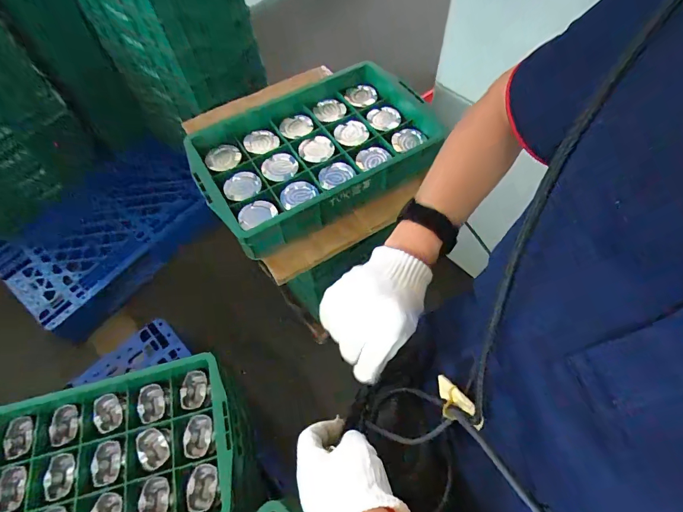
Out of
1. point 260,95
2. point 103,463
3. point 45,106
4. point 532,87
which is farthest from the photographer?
point 45,106

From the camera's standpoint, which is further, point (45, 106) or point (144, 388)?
point (45, 106)

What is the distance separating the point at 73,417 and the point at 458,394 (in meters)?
0.887

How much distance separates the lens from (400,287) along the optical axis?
0.368 m

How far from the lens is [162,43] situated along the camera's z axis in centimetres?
107.8

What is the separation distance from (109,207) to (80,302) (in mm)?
361

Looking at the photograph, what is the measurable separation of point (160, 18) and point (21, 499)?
114.0 centimetres

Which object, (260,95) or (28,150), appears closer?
(260,95)

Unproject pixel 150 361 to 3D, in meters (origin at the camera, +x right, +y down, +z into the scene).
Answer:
(-0.595, 0.327, 1.174)

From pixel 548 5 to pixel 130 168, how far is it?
1.362 meters

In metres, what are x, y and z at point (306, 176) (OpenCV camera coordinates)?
(-0.073, -0.168, 0.793)

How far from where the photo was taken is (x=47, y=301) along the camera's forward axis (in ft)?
4.219

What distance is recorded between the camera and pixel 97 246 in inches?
53.00

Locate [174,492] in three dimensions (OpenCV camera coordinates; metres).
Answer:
(-0.324, 0.459, 0.732)

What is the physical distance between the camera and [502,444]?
23.7 cm

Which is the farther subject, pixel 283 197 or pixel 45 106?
pixel 45 106

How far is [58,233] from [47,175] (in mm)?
205

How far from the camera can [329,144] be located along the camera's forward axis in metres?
0.835

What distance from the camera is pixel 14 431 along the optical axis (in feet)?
2.582

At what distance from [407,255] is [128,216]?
1362 mm

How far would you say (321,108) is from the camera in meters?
0.882

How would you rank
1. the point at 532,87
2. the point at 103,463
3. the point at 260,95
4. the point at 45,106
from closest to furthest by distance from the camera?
the point at 532,87
the point at 103,463
the point at 260,95
the point at 45,106

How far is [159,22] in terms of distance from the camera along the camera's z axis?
3.305 ft
